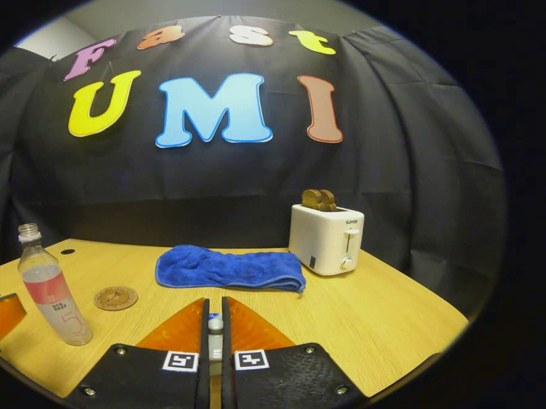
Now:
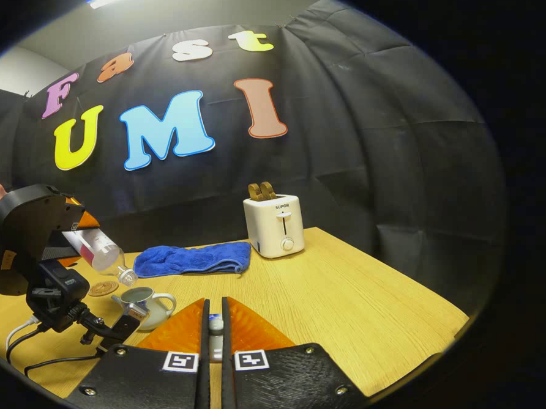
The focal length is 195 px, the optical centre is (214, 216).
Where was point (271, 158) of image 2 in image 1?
[321, 165]
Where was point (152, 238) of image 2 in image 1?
[173, 232]
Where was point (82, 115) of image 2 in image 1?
[113, 79]
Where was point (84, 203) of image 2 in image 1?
[95, 179]
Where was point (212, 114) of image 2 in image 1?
[271, 103]
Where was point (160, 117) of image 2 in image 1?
[210, 94]
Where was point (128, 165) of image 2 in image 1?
[160, 141]
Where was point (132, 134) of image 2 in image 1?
[172, 106]
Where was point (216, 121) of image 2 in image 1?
[274, 112]
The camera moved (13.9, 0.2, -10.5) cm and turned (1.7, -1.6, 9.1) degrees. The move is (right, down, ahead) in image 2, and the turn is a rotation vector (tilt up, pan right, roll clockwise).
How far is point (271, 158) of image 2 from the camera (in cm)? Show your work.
Same point in image 1: (321, 165)
Lens distortion: too large to triangulate
Depth: about 64.2 cm
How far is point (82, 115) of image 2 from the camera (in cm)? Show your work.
Same point in image 1: (113, 79)
Lens distortion: too large to triangulate
Depth: about 64.5 cm
